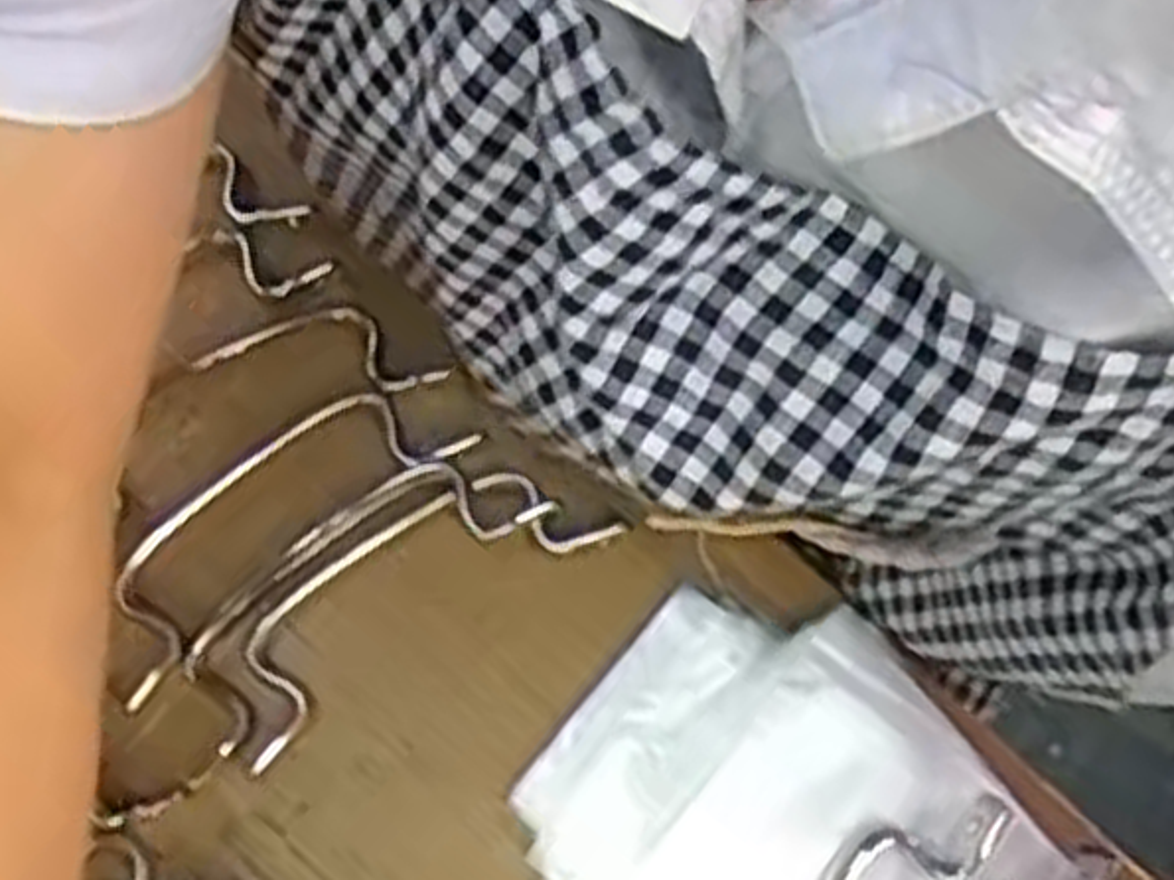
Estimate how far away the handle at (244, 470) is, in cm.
46.2
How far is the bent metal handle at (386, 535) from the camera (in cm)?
45.5
